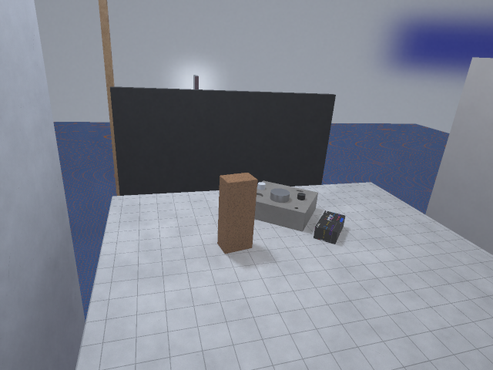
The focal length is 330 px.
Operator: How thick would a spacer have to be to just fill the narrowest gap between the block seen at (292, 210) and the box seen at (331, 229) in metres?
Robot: 0.025 m
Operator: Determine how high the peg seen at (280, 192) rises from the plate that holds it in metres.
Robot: 0.015 m
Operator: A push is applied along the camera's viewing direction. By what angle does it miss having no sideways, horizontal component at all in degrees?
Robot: 68 deg
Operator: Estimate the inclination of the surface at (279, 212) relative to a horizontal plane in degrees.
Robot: 90 deg
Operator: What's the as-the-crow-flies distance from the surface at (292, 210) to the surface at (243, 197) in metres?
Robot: 0.145 m
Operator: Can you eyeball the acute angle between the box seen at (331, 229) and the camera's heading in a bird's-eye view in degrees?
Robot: 25 deg
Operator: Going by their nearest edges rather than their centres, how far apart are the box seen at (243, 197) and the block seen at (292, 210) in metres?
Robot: 0.080 m
